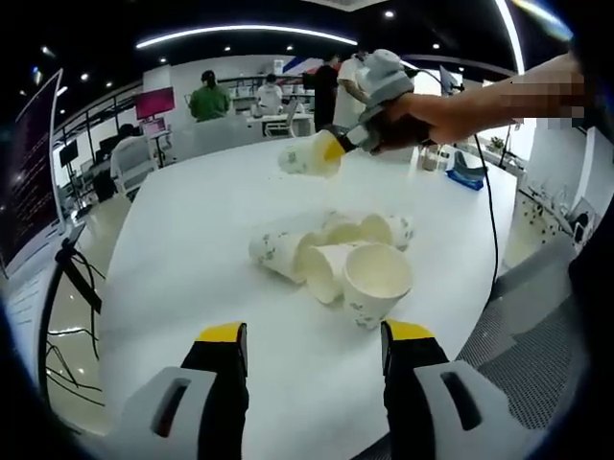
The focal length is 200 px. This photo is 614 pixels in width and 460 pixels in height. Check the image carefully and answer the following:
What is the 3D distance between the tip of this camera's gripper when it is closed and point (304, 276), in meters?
0.149

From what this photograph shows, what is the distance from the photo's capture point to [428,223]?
412mm

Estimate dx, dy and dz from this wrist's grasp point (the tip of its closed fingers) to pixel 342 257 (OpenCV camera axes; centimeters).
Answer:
(3.9, -1.6, 11.8)

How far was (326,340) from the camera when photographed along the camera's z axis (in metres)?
0.213

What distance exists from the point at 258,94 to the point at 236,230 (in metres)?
3.538

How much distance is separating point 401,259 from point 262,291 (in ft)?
0.621

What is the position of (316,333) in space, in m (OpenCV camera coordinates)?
(0.005, 0.125, 0.221)

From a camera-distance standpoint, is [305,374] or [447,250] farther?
[447,250]

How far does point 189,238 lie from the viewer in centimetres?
36.4

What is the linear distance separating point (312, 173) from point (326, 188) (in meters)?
0.234

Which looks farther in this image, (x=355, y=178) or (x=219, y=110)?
(x=219, y=110)

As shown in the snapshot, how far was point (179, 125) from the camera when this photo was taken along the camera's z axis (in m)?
3.116

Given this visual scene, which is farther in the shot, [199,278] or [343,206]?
[343,206]

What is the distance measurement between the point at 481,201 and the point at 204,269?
0.838 metres

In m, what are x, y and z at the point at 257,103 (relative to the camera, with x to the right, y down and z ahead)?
(-0.951, -2.196, 2.979)

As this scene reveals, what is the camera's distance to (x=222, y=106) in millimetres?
1774

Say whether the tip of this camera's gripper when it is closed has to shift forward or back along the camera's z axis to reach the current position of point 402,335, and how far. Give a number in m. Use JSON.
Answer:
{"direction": "back", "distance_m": 0.042}

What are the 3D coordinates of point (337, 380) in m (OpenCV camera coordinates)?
(0.027, 0.163, 0.171)

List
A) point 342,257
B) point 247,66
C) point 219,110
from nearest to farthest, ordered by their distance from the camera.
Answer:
1. point 342,257
2. point 219,110
3. point 247,66

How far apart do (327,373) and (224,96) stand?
2441 mm

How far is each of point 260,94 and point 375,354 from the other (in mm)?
3796

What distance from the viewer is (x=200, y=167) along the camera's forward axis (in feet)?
2.493

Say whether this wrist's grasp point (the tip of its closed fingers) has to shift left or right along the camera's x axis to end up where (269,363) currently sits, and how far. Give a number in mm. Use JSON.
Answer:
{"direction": "left", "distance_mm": 45}

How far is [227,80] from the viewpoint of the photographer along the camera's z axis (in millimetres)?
3286

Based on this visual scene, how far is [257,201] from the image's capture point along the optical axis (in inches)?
19.07

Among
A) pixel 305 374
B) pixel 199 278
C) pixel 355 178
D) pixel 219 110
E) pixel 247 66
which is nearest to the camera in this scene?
pixel 305 374

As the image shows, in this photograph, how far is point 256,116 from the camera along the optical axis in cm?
286.2
